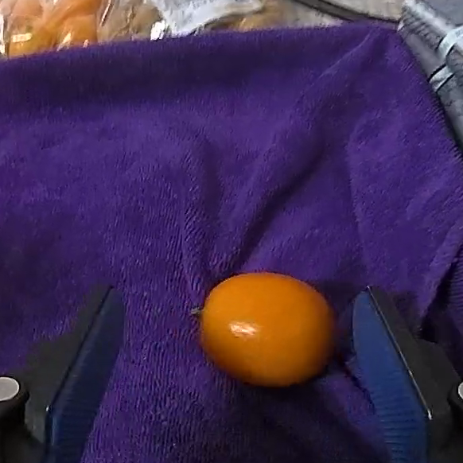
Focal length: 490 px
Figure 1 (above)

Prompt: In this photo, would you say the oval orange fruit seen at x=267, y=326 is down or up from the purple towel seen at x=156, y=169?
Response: Down.

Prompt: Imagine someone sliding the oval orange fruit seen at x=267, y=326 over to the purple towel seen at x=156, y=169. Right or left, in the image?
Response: Left.

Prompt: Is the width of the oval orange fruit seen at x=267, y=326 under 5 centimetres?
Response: Yes.

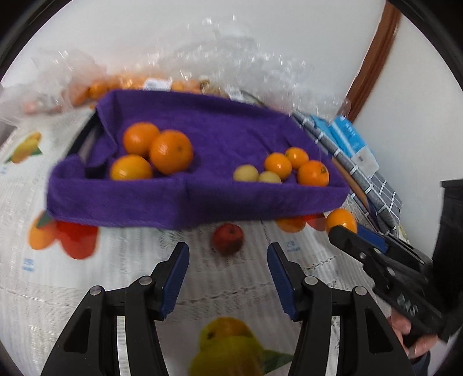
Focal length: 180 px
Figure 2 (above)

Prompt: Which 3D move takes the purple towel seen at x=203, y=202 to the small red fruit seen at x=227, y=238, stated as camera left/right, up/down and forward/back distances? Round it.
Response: Right 2 centimetres / down 3 centimetres / back 0 centimetres.

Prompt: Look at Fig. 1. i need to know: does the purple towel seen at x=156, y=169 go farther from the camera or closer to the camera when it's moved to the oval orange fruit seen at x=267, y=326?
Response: Closer.

